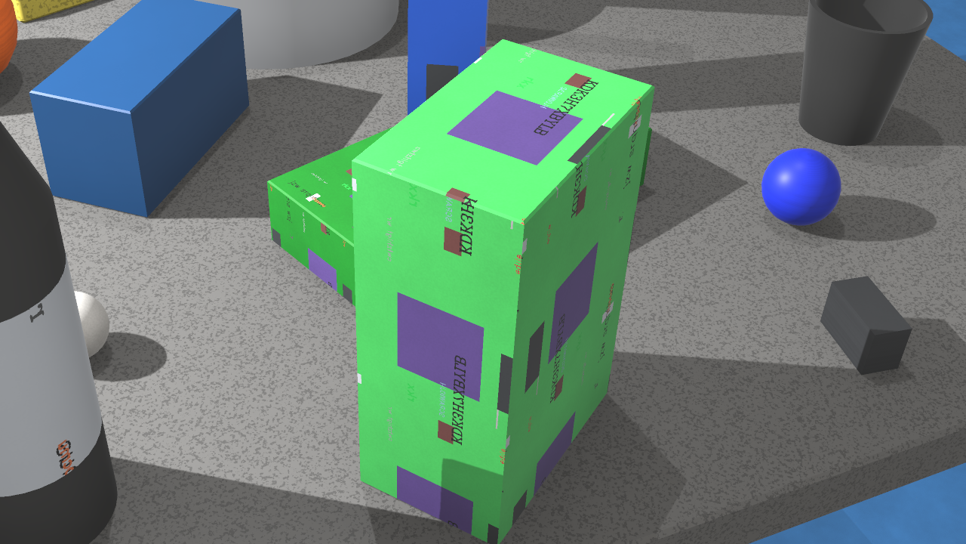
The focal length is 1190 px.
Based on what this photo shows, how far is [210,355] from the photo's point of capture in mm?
524

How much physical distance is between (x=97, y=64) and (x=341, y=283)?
17.2 centimetres

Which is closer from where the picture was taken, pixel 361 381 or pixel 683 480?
pixel 361 381

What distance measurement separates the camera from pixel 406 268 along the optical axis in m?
0.390

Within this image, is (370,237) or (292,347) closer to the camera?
(370,237)

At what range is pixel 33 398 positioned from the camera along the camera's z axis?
0.388 meters

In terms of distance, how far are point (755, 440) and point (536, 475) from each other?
10.1 centimetres

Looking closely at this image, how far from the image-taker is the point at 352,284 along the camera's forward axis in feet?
1.791

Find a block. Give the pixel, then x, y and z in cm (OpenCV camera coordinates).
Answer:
(865, 325), at (16.9, 2.4, 52.5)

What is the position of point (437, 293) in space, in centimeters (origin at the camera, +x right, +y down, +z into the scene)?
(-1.5, 0.7, 38.9)

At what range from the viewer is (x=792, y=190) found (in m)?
0.596

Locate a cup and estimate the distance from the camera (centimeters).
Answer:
[856,64], 64.5 centimeters

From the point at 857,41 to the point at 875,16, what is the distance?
0.201ft

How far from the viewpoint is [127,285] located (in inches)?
21.98

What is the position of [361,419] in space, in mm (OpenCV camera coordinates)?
(-46, 56, 448)

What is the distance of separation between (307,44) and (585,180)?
0.373 meters

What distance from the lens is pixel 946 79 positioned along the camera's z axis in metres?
0.752

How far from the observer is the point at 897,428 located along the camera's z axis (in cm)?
50.8

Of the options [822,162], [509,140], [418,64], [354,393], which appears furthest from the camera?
[418,64]
